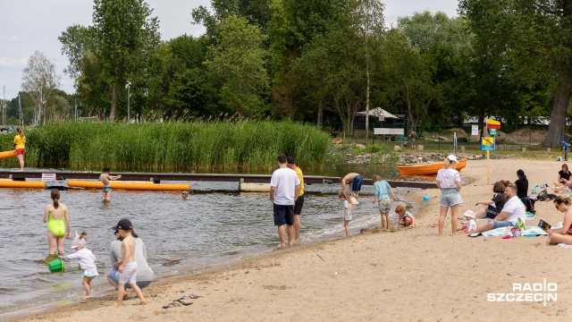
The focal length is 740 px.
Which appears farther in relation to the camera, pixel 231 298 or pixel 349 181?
pixel 349 181

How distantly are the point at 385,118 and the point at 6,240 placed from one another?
53450mm

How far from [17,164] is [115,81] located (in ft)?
119

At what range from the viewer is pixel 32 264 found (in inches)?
601

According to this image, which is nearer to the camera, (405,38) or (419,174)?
(419,174)

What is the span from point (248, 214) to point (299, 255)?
9.54 metres

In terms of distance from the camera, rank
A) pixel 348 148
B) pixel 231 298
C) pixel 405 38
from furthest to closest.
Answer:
1. pixel 405 38
2. pixel 348 148
3. pixel 231 298

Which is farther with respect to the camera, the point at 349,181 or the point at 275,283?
the point at 349,181

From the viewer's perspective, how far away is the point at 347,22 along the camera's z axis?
2527 inches

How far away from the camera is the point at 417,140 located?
63750mm

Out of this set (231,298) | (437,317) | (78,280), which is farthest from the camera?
(78,280)

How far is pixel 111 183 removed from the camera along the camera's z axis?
96.6 feet

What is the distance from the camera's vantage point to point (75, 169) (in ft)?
120

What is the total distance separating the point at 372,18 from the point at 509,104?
1656 cm

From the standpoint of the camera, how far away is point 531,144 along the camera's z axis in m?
62.5

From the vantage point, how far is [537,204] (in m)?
20.7

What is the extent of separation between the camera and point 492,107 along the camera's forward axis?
233ft

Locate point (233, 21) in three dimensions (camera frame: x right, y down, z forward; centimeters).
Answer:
(-518, -1377, 7356)

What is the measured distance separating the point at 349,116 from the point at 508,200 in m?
51.5

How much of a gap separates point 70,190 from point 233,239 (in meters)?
12.7

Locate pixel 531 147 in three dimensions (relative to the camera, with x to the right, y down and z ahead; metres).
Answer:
(18.56, -1.05, 56.19)

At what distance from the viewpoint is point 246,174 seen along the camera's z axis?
1261 inches

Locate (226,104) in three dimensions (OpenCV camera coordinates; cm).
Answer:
(-597, -570, 7462)
